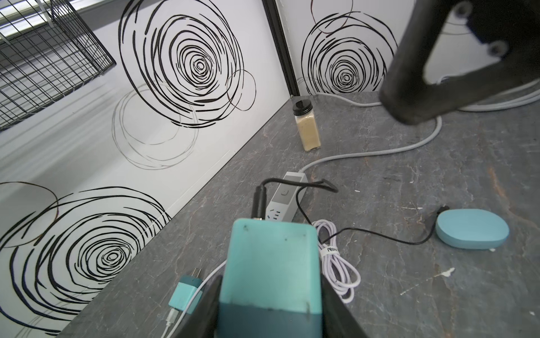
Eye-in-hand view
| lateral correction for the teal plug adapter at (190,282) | left |
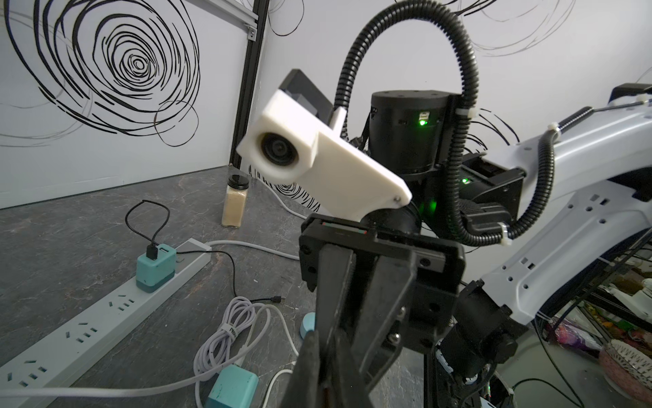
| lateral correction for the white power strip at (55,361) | left |
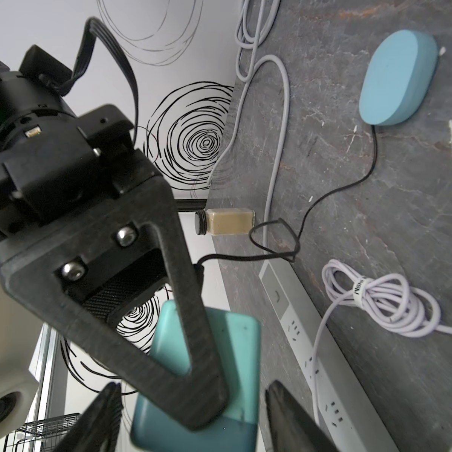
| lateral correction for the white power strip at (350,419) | right |
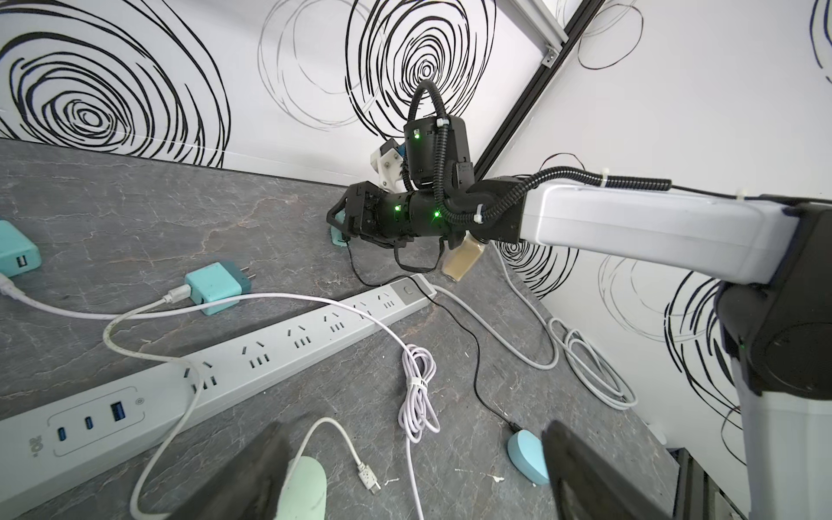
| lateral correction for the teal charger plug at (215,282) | left |
